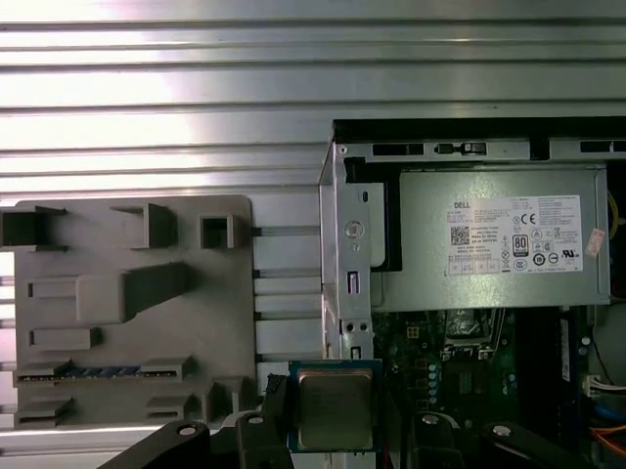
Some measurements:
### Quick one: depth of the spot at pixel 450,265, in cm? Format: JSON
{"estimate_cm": 21.2}

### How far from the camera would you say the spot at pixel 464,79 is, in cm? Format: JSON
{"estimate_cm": 37.3}

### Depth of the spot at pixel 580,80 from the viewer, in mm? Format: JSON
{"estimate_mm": 377}

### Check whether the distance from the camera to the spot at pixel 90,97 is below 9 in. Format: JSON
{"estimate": false}

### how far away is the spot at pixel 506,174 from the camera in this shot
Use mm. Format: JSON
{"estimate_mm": 213}

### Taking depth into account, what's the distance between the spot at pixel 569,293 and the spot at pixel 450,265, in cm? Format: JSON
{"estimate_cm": 7.0}

